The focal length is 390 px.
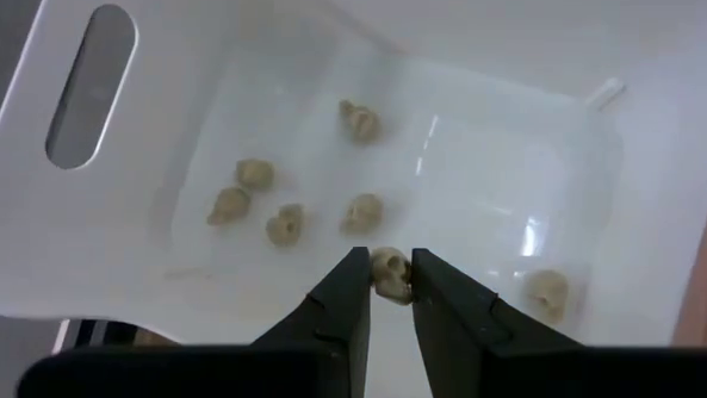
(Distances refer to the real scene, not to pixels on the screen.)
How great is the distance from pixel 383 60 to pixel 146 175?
0.111 meters

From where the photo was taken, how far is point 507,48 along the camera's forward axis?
163 millimetres

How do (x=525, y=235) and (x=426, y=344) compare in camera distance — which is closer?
(x=426, y=344)

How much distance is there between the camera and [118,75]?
13.9 centimetres

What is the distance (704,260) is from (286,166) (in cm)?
16.8

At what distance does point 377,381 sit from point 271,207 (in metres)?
0.084

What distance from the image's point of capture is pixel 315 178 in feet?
0.551

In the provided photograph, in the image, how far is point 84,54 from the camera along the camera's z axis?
128mm

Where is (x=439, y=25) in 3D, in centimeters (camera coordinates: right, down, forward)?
(3.7, -7.6, 16.7)

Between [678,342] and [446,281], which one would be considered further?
[678,342]

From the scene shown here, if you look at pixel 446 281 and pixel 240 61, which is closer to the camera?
pixel 446 281

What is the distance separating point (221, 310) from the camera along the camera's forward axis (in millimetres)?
152

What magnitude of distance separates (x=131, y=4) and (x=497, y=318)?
0.145 meters

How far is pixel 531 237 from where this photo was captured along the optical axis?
0.496 ft

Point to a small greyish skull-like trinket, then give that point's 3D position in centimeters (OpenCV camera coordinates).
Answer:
[388, 273], at (1.0, 2.3, 11.7)

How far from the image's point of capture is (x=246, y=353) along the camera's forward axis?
0.035m

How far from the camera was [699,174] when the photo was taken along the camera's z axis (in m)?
0.146

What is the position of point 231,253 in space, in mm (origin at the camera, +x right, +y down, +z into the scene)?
(-54, 24, 170)
